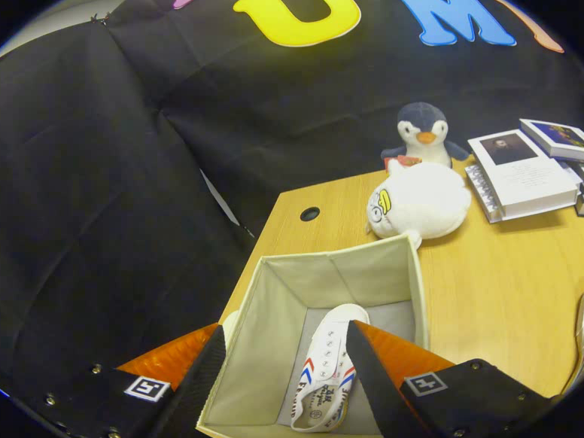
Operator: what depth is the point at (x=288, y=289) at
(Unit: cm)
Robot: Its depth is about 34.8 centimetres.
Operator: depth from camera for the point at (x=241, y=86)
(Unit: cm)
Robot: 65.3 centimetres from the camera.
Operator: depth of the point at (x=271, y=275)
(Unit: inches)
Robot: Close to 12.4 inches.
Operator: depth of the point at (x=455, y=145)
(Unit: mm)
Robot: It's about 411 millimetres away.
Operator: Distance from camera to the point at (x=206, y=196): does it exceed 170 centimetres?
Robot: No
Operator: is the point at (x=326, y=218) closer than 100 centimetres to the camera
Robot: Yes
